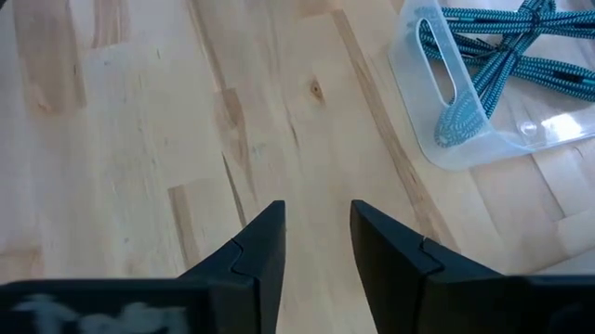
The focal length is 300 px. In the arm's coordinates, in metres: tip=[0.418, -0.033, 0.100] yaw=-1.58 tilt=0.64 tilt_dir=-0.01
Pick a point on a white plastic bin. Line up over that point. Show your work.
White plastic bin: pixel (532, 130)
Where the gripper would land: (311, 234)
Error right in the picture ≈ 0.178 m
Error up in the picture ≈ 0.083 m
Picture right, in the arm's axes = (cos(yaw), sin(yaw)) = (cos(-1.58), sin(-1.58)) = (-0.009, -1.000)
Picture up, in the arm's axes = (-sin(yaw), cos(yaw)) = (1.000, -0.009)
Move = error right · picture right + error up · picture up = 0.178 · (-0.009, -1.000) + 0.083 · (1.000, -0.009) = (0.081, -0.179) m
New position = tip + move = (0.418, -0.033) + (0.081, -0.179) = (0.499, -0.212) m
Distance to move = √(0.081² + (-0.179)²) = 0.196 m
Already lined up (within 0.02 m)? 0.196 ≥ 0.02, so no
